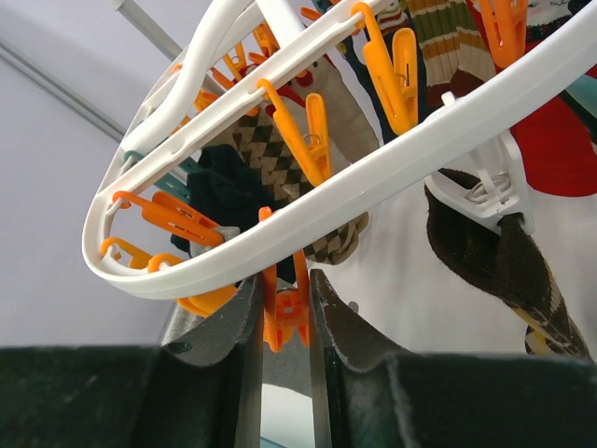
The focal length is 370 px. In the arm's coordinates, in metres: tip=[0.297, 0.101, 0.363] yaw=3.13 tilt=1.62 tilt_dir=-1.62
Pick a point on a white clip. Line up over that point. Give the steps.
White clip: pixel (500, 195)
Going straight down, the gripper lands at: (509, 446)
Offset right in the image ≈ 0.083 m, ignoring height (the point only appears left of the landing spot because of the viewpoint)
Offset up in the image ≈ 0.020 m
Image right, in the arm's axes = (cos(yaw), sin(yaw)) = (cos(3.13), sin(3.13)) = (-1.000, 0.012)
Image up, in the arm's axes = (-sin(yaw), cos(yaw)) = (-0.012, -1.000)
Move = offset right × image right + offset up × image up = 0.083 × (-1.000, 0.012) + 0.020 × (-0.012, -1.000) = (-0.083, -0.019) m
New position = tip + move = (0.297, 0.101) + (-0.083, -0.019) = (0.214, 0.082) m
Length of the move = √((-0.083)² + (-0.019)²) = 0.085 m
Lined up before moving (within 0.02 m)? 0.085 ≥ 0.02, so no
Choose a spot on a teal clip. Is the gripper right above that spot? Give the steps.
Teal clip: pixel (169, 184)
Going straight down, the gripper lands at: (509, 446)
Offset right in the image ≈ -0.098 m
Offset up in the image ≈ 0.116 m
Image right, in the arm's axes = (cos(yaw), sin(yaw)) = (cos(3.13), sin(3.13)) = (-1.000, 0.012)
Image up, in the arm's axes = (-sin(yaw), cos(yaw)) = (-0.012, -1.000)
Move = offset right × image right + offset up × image up = -0.098 × (-1.000, 0.012) + 0.116 × (-0.012, -1.000) = (0.097, -0.117) m
New position = tip + move = (0.297, 0.101) + (0.097, -0.117) = (0.394, -0.016) m
Length of the move = √(0.097² + (-0.117)²) = 0.152 m
Lined up (within 0.02 m)? 0.152 ≥ 0.02, so no
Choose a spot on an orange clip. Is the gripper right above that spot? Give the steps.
Orange clip: pixel (398, 98)
Going straight down, the gripper lands at: (509, 446)
Offset right in the image ≈ 0.063 m, ignoring height (the point only appears left of the landing spot because of the viewpoint)
Offset up in the image ≈ 0.110 m
Image right, in the arm's axes = (cos(yaw), sin(yaw)) = (cos(3.13), sin(3.13)) = (-1.000, 0.012)
Image up, in the arm's axes = (-sin(yaw), cos(yaw)) = (-0.012, -1.000)
Move = offset right × image right + offset up × image up = 0.063 × (-1.000, 0.012) + 0.110 × (-0.012, -1.000) = (-0.064, -0.109) m
New position = tip + move = (0.297, 0.101) + (-0.064, -0.109) = (0.233, -0.008) m
Length of the move = √((-0.064)² + (-0.109)²) = 0.126 m
Lined up (within 0.02 m)? 0.126 ≥ 0.02, so no
